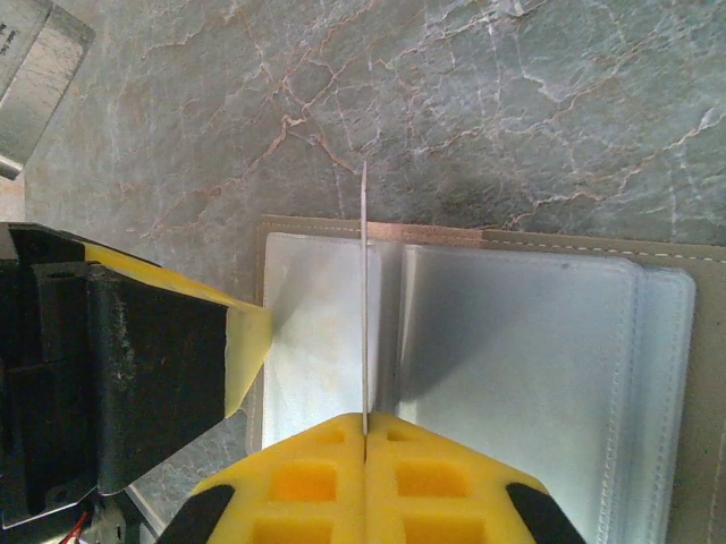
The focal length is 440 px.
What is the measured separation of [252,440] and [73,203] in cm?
27.9

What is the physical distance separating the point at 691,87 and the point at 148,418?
0.493 feet

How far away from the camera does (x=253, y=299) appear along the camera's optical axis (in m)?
0.197

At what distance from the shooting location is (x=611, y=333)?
3.59 inches

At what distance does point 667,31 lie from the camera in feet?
0.300

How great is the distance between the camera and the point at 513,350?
0.349ft

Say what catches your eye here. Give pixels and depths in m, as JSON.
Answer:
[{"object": "credit card", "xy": [365, 285], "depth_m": 0.132}]

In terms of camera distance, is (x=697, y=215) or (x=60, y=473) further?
(x=60, y=473)

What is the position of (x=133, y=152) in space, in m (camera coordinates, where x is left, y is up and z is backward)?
(0.146, 0.073, -0.275)

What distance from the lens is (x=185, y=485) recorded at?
0.837 ft

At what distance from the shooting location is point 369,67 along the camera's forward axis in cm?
14.5

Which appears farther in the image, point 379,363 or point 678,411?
point 379,363

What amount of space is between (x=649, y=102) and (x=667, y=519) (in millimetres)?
88

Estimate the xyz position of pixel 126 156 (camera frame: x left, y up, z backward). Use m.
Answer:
(0.155, 0.072, -0.282)

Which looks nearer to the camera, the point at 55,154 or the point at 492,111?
the point at 492,111

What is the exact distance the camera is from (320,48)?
160 millimetres

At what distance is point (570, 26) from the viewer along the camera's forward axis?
0.104m
